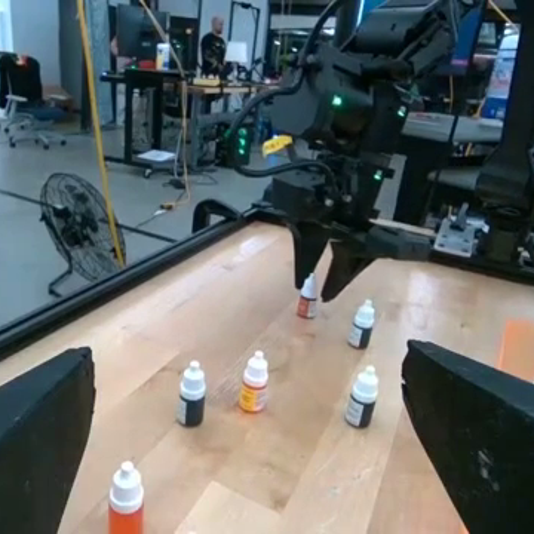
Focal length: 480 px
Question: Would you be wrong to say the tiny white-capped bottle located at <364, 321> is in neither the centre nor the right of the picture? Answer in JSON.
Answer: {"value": "yes"}

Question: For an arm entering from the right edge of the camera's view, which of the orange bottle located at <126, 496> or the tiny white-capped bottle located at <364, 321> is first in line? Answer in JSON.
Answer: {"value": "the tiny white-capped bottle"}

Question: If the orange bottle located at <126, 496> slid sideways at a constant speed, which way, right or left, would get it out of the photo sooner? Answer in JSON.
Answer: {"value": "left"}

